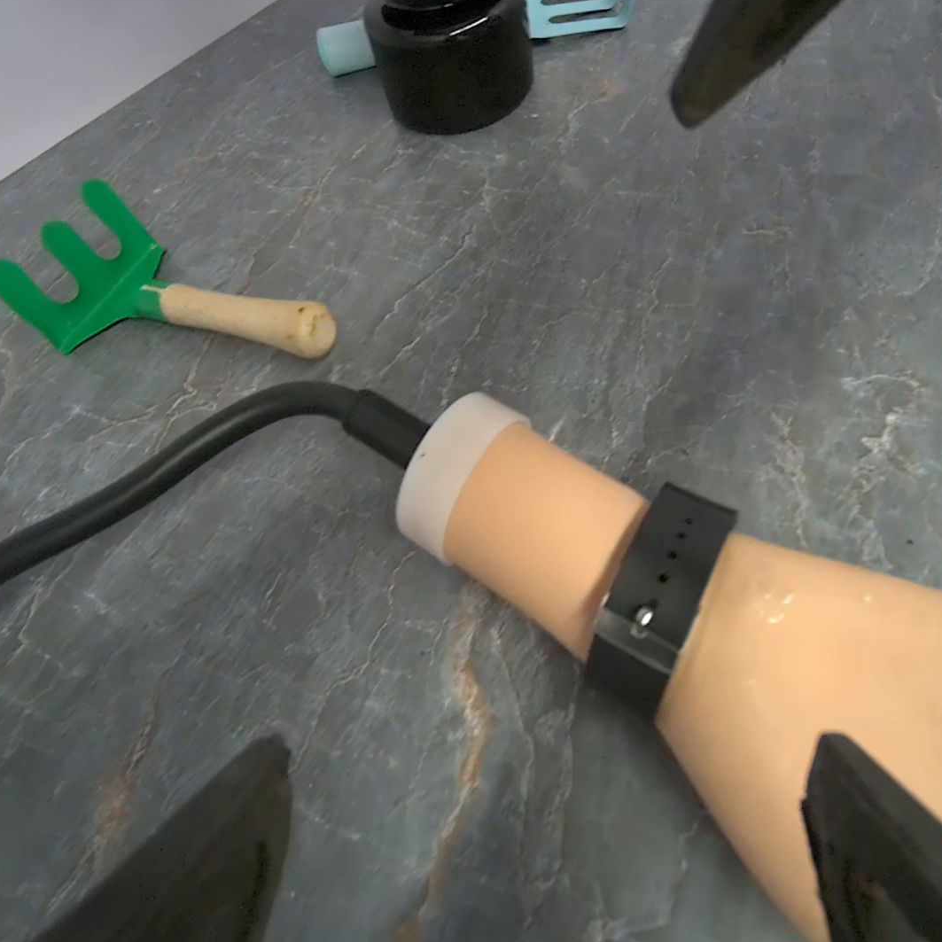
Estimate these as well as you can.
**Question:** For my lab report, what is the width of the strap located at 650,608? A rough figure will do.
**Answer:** Approximately 2 centimeters

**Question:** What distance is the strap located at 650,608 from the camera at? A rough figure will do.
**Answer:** Approximately 14 centimeters

